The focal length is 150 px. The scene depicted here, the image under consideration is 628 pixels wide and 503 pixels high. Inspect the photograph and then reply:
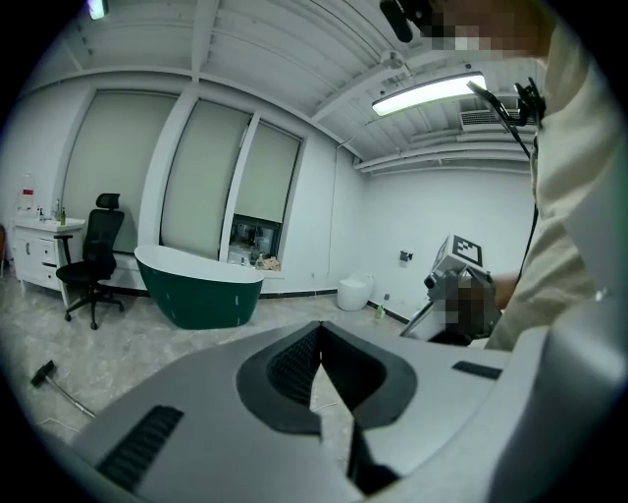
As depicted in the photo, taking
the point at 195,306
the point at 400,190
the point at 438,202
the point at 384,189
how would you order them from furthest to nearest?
the point at 384,189, the point at 400,190, the point at 438,202, the point at 195,306

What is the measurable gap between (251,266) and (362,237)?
6.726 ft

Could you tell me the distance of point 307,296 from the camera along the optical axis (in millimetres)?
2515

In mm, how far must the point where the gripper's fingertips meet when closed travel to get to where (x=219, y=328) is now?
1604

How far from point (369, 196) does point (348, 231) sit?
0.827 meters

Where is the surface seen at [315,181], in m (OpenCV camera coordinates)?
(-0.031, -1.111, 2.215)

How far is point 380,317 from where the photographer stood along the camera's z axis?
213.4 centimetres

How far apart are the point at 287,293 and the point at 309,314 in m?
0.557

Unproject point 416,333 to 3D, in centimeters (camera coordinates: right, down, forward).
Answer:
(11.9, 9.8, 14.6)

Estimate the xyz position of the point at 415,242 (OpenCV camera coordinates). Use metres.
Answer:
(1.514, -0.149, 2.060)

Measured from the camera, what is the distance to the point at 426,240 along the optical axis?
1932mm

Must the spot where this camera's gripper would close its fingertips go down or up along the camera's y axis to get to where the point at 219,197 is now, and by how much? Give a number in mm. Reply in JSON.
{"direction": "up", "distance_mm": 735}

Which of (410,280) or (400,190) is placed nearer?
(410,280)

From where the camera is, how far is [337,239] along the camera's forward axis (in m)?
2.666

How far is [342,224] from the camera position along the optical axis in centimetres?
267.7

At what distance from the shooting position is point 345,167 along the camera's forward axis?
250.9 centimetres

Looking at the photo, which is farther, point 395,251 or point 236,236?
point 395,251

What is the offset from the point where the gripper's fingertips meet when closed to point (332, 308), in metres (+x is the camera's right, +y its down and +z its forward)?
(0.222, 0.840, 2.125)

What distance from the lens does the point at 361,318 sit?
6.768ft

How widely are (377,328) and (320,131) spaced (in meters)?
3.163

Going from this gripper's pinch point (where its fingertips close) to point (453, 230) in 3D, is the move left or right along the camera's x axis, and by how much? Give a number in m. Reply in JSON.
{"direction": "right", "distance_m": 1.879}

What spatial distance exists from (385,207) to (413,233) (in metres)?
0.714

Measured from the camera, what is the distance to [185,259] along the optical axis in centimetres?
125.7

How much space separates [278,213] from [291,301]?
1350mm

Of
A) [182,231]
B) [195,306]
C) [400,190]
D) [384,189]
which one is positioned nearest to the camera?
[195,306]

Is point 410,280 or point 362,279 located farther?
point 362,279

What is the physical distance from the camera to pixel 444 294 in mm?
162
